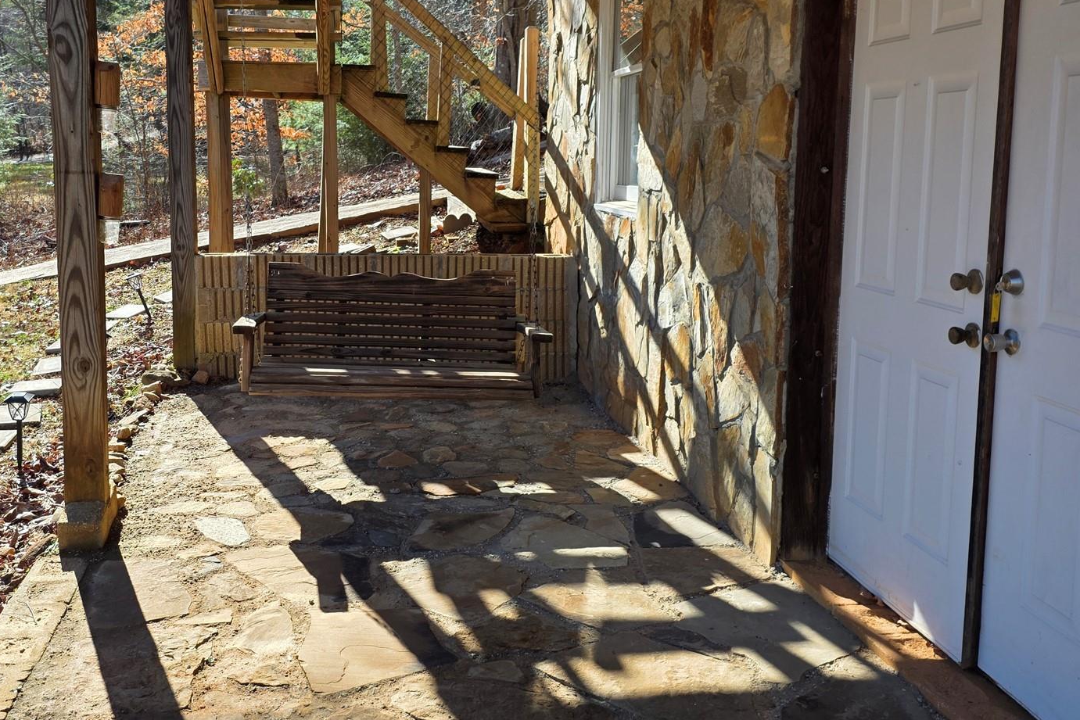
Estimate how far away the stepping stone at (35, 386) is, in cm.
651.1
